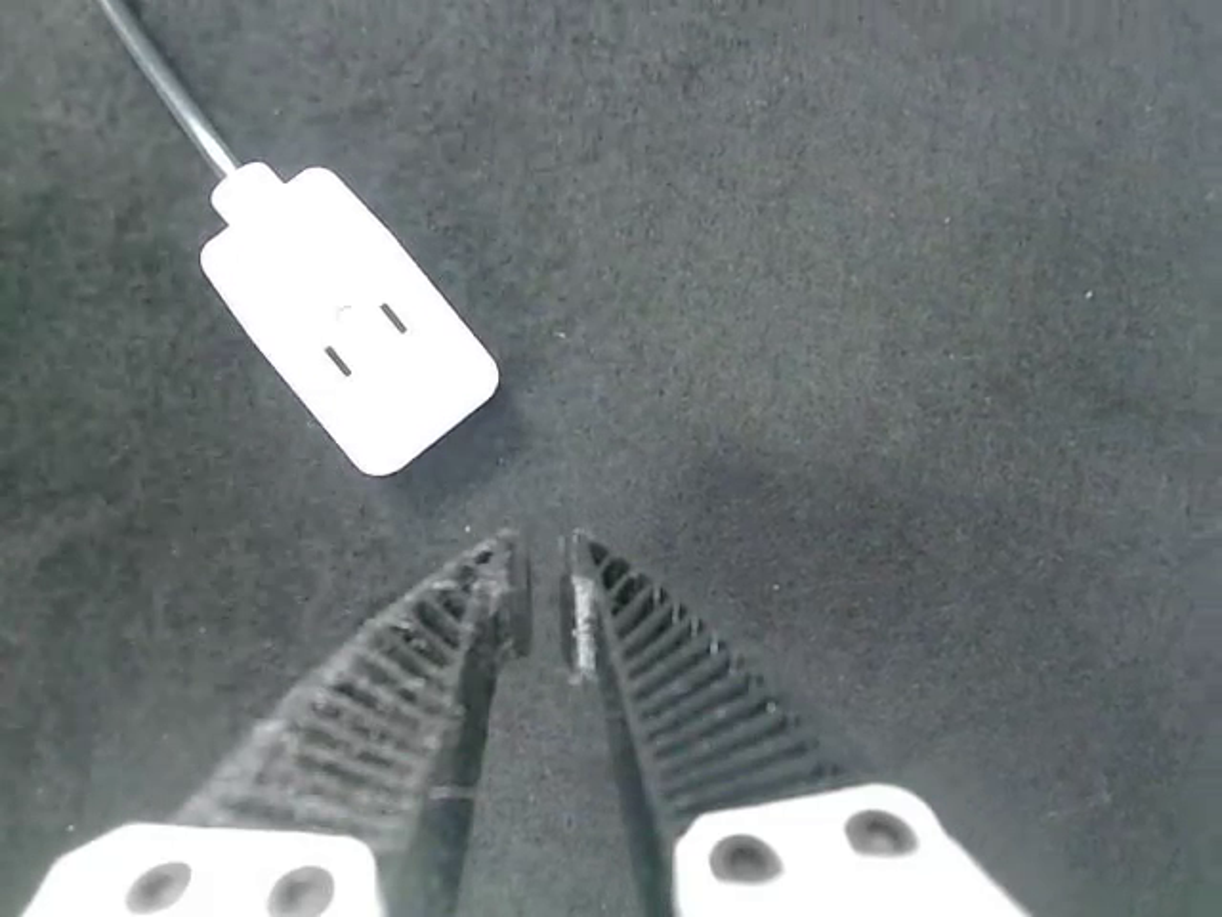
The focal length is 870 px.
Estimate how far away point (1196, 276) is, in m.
0.193
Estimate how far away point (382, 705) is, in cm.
9.7
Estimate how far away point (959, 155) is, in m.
0.186
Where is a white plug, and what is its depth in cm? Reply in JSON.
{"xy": [316, 277], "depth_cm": 15.0}
